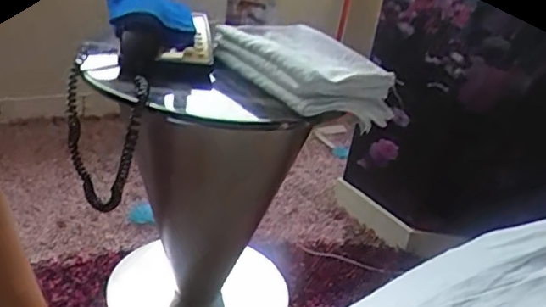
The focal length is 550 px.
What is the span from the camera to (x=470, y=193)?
105.6 centimetres

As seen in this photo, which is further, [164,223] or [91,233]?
[91,233]

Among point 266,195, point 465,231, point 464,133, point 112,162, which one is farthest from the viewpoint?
point 112,162

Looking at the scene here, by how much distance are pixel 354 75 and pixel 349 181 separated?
0.597m

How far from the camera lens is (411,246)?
1.246 m

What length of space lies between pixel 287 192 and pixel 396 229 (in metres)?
0.302

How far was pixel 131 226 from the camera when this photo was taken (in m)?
1.244

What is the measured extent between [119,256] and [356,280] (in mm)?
520

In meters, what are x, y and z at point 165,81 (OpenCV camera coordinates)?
(-0.146, -0.098, 0.752)

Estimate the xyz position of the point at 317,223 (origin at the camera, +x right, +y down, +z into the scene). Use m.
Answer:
(0.109, 0.172, 1.355)

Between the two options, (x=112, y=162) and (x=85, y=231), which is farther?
(x=112, y=162)

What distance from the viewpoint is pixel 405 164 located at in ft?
3.753

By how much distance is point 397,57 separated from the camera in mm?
1030

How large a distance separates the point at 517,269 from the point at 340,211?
0.799m

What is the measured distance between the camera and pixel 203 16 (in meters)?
0.829

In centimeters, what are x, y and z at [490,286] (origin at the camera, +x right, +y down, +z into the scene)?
(20.9, 12.8, 53.1)

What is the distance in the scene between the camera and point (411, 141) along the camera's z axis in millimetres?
1080

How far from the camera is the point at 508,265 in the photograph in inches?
23.35

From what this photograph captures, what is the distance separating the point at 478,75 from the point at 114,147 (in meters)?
0.994

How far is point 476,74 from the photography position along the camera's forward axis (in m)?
0.747

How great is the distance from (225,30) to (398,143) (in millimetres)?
479

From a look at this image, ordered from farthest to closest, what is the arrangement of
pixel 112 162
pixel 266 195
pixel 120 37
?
pixel 112 162 > pixel 266 195 > pixel 120 37
